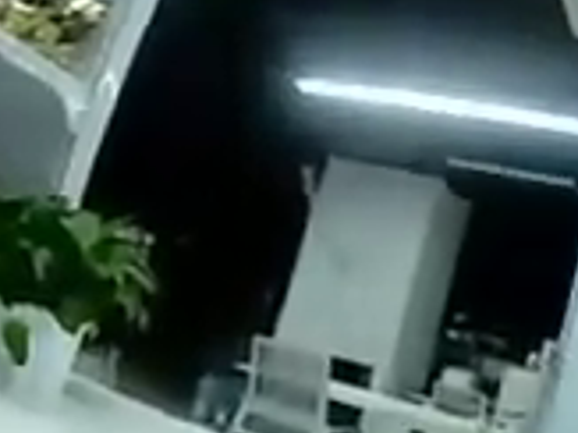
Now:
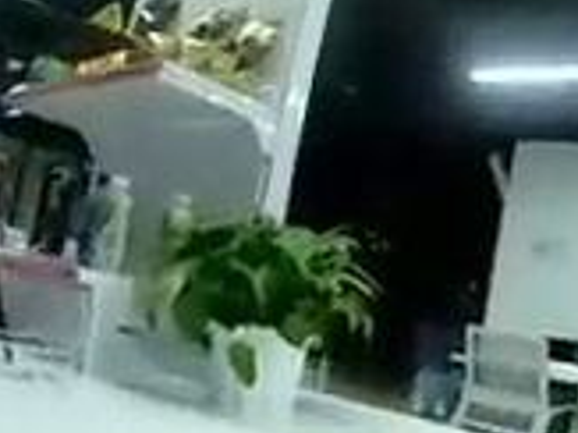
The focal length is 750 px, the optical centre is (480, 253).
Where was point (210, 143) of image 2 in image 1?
[21, 113]
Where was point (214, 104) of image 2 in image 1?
[30, 74]
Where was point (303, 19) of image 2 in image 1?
[132, 2]
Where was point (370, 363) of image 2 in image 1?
[153, 360]
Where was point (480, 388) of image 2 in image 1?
[260, 400]
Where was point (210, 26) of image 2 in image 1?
out of view
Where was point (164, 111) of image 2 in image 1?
out of view
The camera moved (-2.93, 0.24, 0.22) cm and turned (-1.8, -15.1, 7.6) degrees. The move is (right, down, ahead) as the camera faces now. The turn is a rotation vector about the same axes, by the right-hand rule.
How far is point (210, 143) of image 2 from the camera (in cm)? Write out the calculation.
In image 1: (21, 113)
Lens distortion: too large to triangulate
Depth ≈ 148.3 cm
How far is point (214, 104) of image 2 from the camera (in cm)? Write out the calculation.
In image 1: (30, 74)
Lens distortion: too large to triangulate
Depth ≈ 130.5 cm
